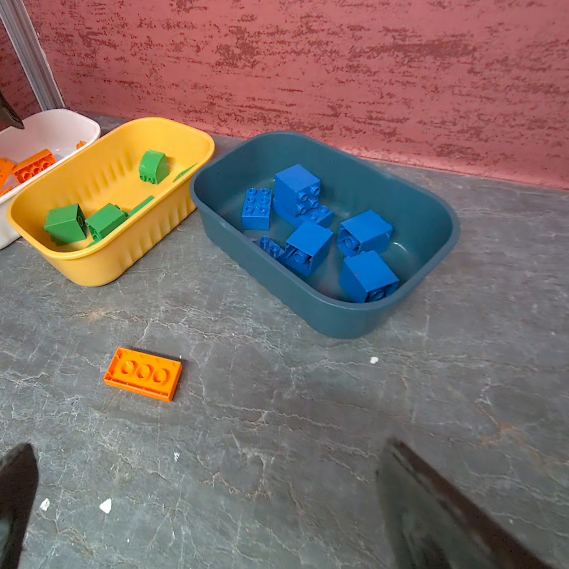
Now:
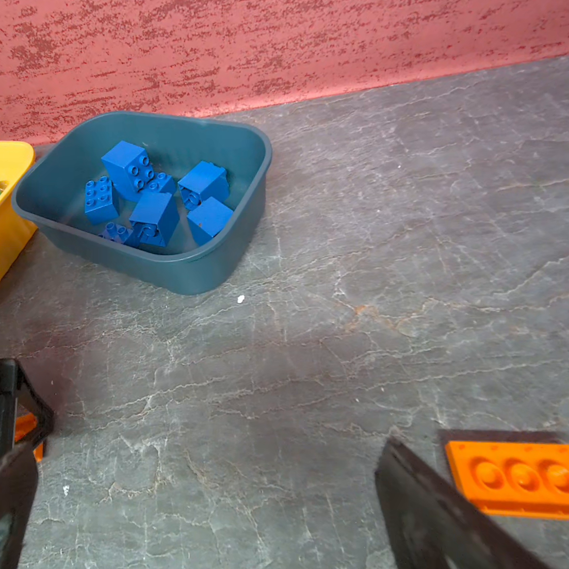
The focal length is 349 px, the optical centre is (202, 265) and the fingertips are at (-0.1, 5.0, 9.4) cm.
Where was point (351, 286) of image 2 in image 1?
[500, 400]
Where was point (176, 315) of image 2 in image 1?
[305, 347]
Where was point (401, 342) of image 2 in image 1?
[546, 484]
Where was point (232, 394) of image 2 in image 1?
[345, 448]
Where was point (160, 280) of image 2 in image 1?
[302, 311]
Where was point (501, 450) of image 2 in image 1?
out of view
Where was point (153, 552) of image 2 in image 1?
[242, 550]
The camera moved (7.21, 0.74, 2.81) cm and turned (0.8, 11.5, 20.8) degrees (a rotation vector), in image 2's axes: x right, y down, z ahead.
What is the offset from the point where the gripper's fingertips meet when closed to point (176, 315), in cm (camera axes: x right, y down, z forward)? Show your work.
In image 1: (305, 347)
Lens distortion: small
With the camera's turn undone = (305, 347) rotated by (-0.8, -11.5, -20.8) degrees = (256, 320)
Disparity in x = 256 - 176 = 80 px
Pixels from centre = 256 - 202 = 54 px
Depth = (focal length · move right - pixels from centre · move ahead) / disparity = (349 · 7.21 - 54 · 2.81) / 80 = (2516.29 - 151.74) / 80 = 2364.55 / 80 = 29.6 cm
Right of the camera ≈ -2.2 cm
Down from the camera ≈ 4.0 cm
From the fingertips = (right, down, depth) - fingertips = (-2.2, 4.0, 29.6) - (-0.1, 5.0, 9.4) = (-2.1, -1.0, 20.2) cm
Is that point where the fingertips would close? no
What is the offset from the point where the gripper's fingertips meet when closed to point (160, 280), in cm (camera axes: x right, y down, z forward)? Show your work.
In image 1: (302, 311)
Lens distortion: small
With the camera's turn undone = (302, 311) rotated by (-0.8, -11.5, -20.8) degrees = (241, 289)
Disparity in x = 241 - 160 = 81 px
Pixels from centre = 241 - 202 = 39 px
Depth = (focal length · move right - pixels from centre · move ahead) / disparity = (349 · 7.21 - 39 · 2.81) / 81 = (2516.29 - 109.59) / 81 = 2406.7 / 81 = 29.7 cm
Right of the camera = (x - centre x) · depth / focal length = (160 - 202) · 29.7 / 349 = -3.6 cm
Down from the camera = (y - centre y) · depth / focal length = (280 - 265) · 29.7 / 349 = 1.3 cm
From the fingertips = (right, down, depth) - fingertips = (-3.6, 1.3, 29.7) - (-0.1, 5.0, 9.4) = (-3.5, -3.7, 20.3) cm
Is that point where the fingertips would close? no
